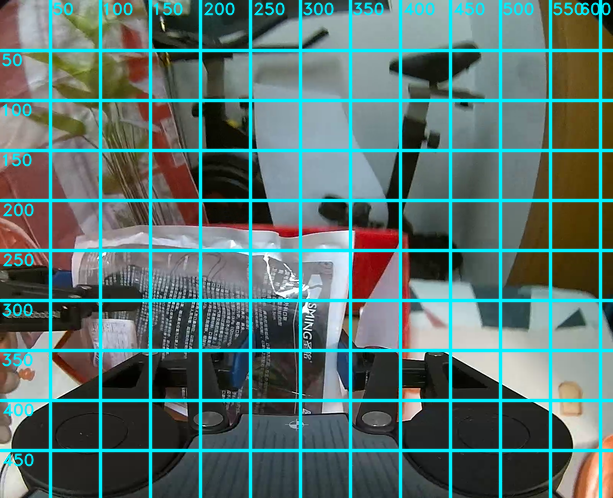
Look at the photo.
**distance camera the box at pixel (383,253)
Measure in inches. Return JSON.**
{"value_in": 10.8}

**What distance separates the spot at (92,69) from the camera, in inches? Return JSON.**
{"value_in": 15.9}

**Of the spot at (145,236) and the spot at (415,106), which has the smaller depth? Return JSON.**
{"value": "spot at (145,236)"}

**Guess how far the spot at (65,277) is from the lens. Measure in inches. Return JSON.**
{"value_in": 7.3}

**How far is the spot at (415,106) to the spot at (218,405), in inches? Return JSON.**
{"value_in": 30.0}

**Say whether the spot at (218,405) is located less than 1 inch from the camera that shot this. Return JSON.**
{"value": false}

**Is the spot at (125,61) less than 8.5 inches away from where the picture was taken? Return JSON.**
{"value": false}

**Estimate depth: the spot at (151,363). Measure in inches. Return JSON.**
{"value_in": 3.3}

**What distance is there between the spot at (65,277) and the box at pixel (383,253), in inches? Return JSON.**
{"value_in": 11.7}

